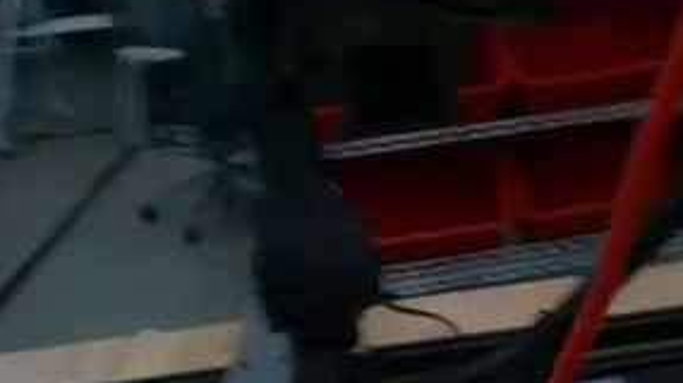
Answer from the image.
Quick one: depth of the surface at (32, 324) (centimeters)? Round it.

263 cm

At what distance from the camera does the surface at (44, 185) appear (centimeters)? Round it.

408 cm

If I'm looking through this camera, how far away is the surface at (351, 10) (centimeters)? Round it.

20 cm

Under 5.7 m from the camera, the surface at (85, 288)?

yes

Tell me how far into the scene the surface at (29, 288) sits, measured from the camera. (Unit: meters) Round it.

2.91 m

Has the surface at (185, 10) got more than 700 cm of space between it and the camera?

no

